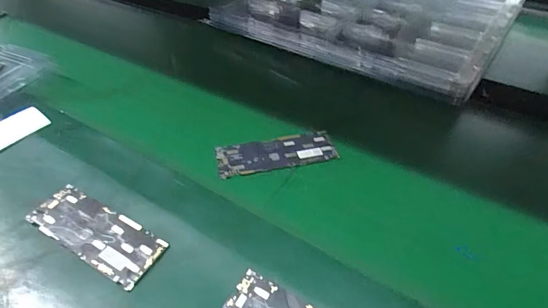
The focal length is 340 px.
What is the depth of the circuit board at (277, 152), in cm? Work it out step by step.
Opposite edges: (216, 164), (334, 145)
Real span ≈ 12.6 cm
Apparent span = √((334 − 216)² + (164 − 145)²) = 120 px
Distance = focal length × real span ÷ apparent span = 340 × 12.6 ÷ 120 = 35.7 cm
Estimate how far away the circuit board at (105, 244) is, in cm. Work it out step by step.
Opposite edges: (49, 198), (150, 268)
Real span ≈ 10.2 cm
Apparent span = √((150 − 49)² + (268 − 198)²) = 123 px
Distance = focal length × real span ÷ apparent span = 340 × 10.2 ÷ 123 = 28.2 cm
